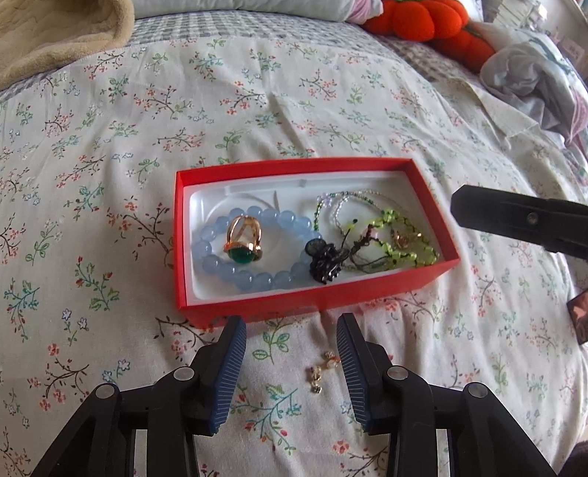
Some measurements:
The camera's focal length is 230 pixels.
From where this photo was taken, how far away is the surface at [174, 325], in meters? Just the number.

0.162

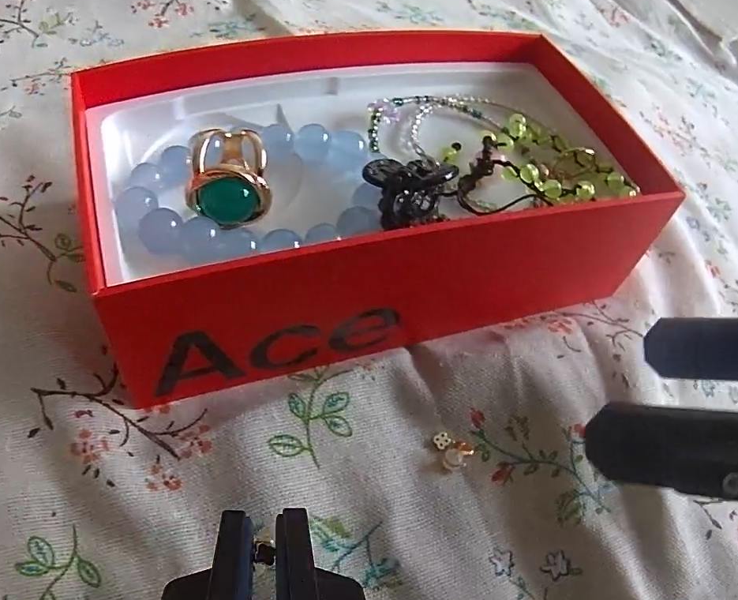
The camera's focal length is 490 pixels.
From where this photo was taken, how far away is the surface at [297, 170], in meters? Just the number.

0.172

